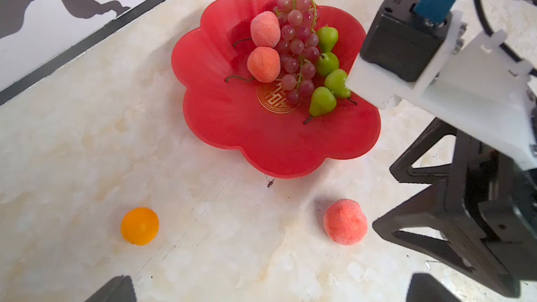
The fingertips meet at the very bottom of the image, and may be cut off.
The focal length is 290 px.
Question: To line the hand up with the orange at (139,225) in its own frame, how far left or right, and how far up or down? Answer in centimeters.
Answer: left: 11.5 cm; down: 10.4 cm

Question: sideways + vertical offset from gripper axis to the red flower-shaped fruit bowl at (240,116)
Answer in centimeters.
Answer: left: 3.1 cm; down: 6.1 cm

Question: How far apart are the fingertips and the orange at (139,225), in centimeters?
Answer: roughly 20.6 cm

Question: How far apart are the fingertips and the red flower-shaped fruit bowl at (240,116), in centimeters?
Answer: roughly 27.2 cm

